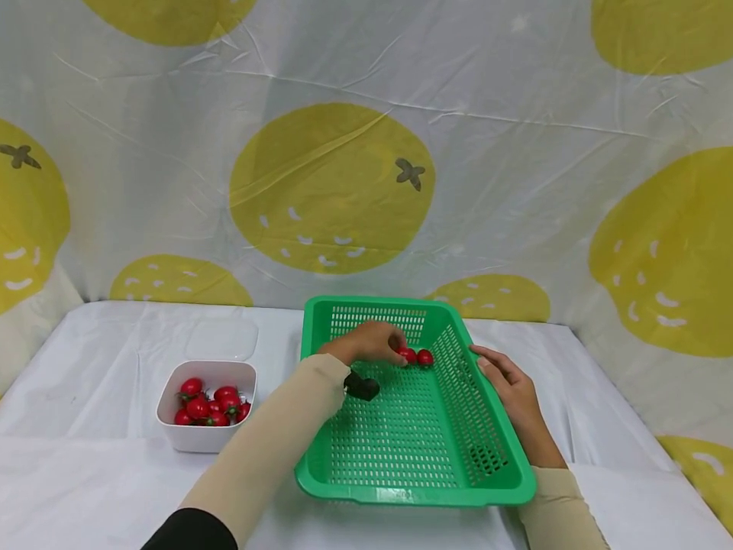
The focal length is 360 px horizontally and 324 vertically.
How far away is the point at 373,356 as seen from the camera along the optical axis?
0.506 meters

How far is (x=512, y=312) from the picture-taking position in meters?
0.779

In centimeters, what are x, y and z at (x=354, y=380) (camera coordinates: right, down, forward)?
(-1.6, 15.2, 46.7)

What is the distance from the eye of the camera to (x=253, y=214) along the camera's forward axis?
586mm

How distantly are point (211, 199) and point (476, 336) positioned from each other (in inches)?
22.61

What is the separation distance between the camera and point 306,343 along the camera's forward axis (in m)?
0.542

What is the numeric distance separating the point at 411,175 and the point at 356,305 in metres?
0.251

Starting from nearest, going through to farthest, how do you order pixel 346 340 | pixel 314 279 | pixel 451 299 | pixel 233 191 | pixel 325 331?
pixel 346 340, pixel 233 191, pixel 325 331, pixel 314 279, pixel 451 299

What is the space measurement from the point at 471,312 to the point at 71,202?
0.771m

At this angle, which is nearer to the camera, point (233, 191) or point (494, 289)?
point (233, 191)

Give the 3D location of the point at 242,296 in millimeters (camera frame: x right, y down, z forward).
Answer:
(-249, 49, 697)

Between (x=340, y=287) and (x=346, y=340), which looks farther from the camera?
(x=340, y=287)

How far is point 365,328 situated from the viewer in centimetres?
52.3

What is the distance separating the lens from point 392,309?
25.10 inches

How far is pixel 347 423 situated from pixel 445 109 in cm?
52.1

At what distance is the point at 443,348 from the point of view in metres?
0.627

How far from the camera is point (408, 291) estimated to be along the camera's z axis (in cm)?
72.8

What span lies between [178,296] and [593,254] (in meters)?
0.783

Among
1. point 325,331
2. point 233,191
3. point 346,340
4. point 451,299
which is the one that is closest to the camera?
point 346,340

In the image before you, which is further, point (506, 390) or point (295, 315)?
point (295, 315)

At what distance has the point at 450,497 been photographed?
0.392 meters

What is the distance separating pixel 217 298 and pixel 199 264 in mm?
99

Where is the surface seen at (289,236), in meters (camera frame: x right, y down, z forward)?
(-0.136, -0.075, 0.621)
